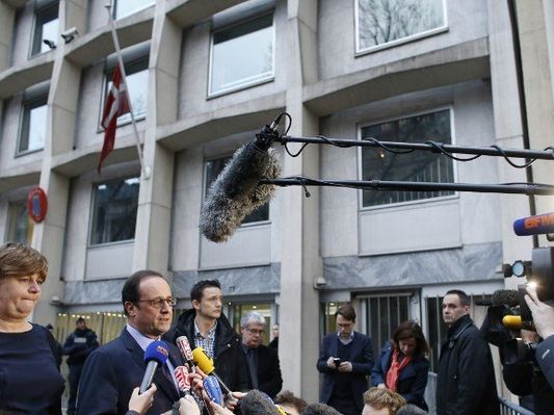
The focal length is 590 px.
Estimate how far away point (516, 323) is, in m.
2.838
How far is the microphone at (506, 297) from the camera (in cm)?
371.1
